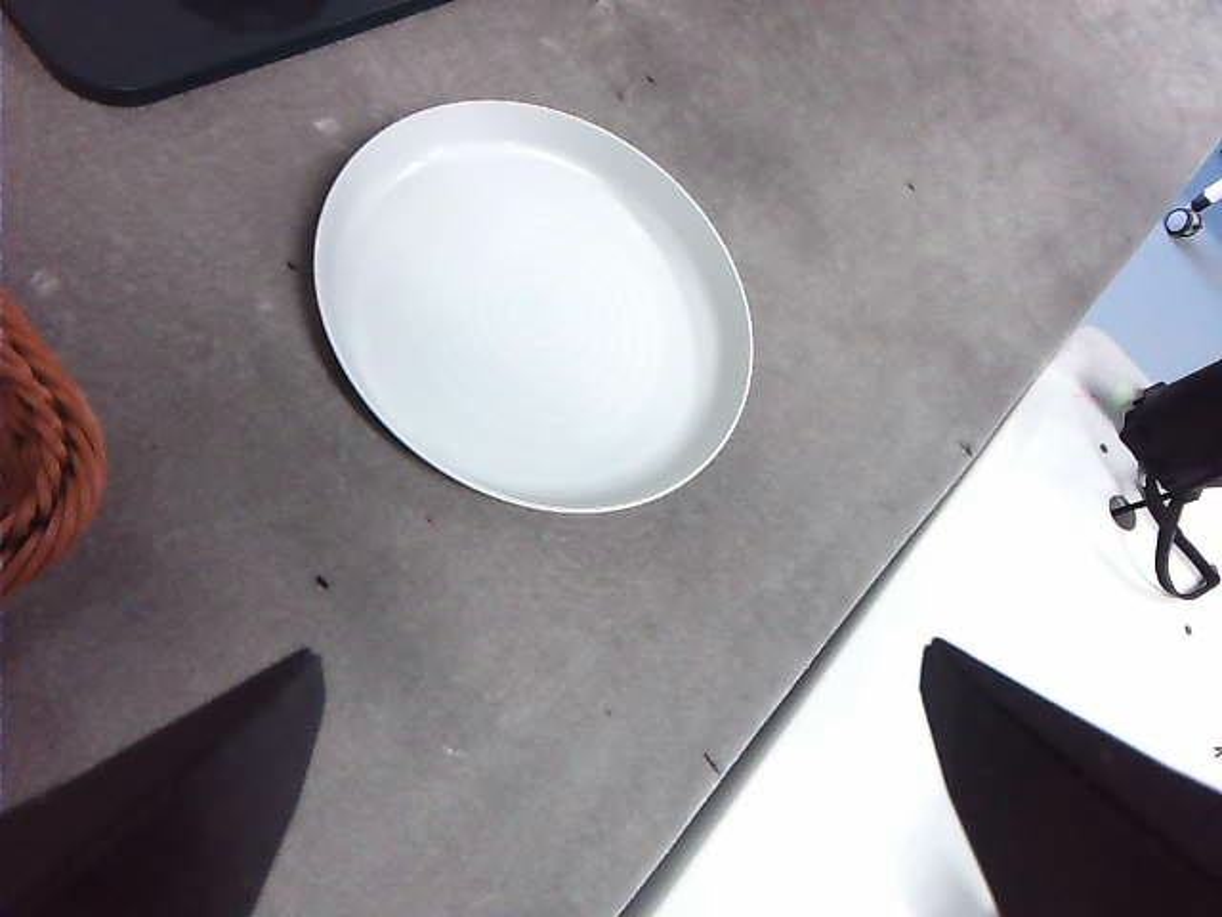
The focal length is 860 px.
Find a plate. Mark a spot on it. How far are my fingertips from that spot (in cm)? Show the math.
Where the fingertips would meet: pixel (632, 667), depth ≈ 12.3 cm
Plate: pixel (531, 300), depth ≈ 36.5 cm
Ahead = object depth − fingertip depth = 36.5 − 12.3 = 24.2 cm
Right of the fingertips ≈ -4.0 cm
Down from the fingertips ≈ -9.6 cm
Distance = √(ahead² + right² + down²) = √(24.2² + (-4.0)² + (-9.6)²) = 26.3 cm
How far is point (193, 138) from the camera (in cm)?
33.1
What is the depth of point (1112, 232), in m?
0.575
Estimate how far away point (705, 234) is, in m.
0.400
